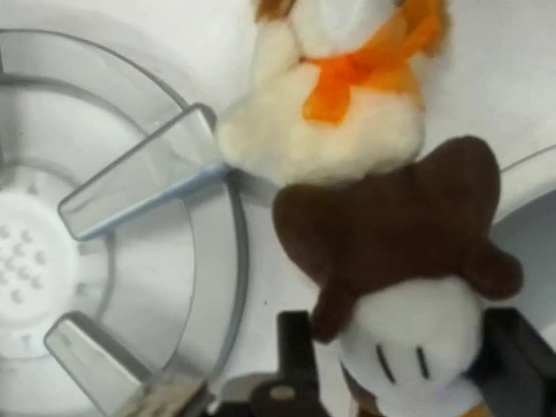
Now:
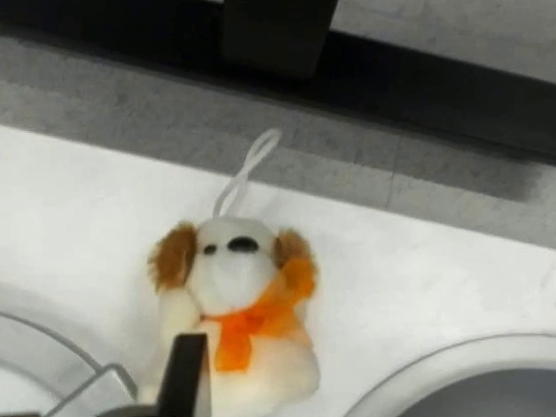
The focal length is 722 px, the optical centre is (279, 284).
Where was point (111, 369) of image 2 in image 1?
[197, 108]
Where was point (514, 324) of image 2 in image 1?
out of view
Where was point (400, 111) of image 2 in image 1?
out of view
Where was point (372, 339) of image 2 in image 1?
[510, 114]
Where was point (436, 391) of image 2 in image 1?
out of view
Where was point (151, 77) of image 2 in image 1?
out of view
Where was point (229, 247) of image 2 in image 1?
out of view
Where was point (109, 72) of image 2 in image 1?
out of view
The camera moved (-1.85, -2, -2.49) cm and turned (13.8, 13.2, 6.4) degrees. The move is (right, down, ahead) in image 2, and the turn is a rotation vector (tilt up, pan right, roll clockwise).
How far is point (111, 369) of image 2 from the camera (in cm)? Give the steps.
In image 1: (197, 108)
Lens distortion: small
Corrected for the turn = (197, 108) rotated by (-13.8, -13.2, -6.4) degrees = (15, 301)
Parallax in x = 15 - 111 = -96 px
Pixels from centre = 15 - 279 = -264 px
Depth = (focal length * move right - pixels from centre * move ahead) / parallax = (722 * (-1.85) - (-264) * (-2.49)) / (-96) = (-1335.7 - 657.36) / (-96) = -1993.06 / (-96) = 20.8 cm
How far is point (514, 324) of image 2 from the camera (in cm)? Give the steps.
In image 1: out of view, so can't triangulate
Depth ≈ 25.1 cm
